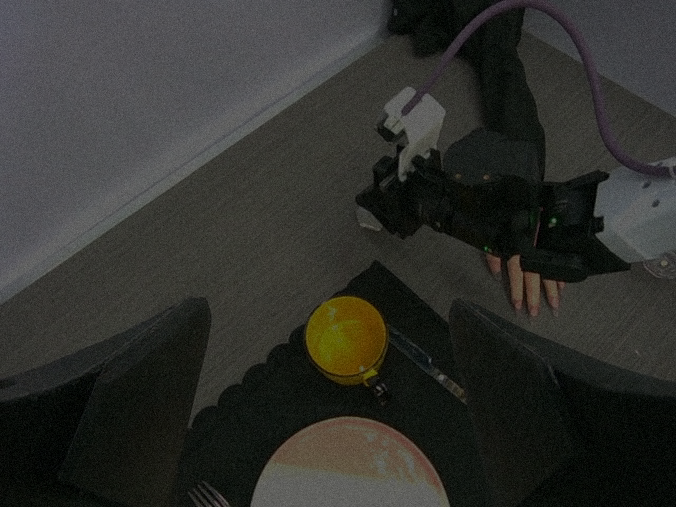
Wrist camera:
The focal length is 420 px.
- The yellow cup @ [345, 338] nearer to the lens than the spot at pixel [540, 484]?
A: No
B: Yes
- A
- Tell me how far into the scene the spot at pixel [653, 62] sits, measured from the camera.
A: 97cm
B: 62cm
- B
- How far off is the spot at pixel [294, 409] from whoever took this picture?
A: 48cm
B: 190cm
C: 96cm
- A
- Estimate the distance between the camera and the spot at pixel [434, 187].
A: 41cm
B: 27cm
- A
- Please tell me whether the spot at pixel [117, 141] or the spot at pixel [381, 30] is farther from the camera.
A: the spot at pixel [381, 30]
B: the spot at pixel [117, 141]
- A
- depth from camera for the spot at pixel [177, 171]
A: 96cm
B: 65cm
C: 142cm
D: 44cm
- B
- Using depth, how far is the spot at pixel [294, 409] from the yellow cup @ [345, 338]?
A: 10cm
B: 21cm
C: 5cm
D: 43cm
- A
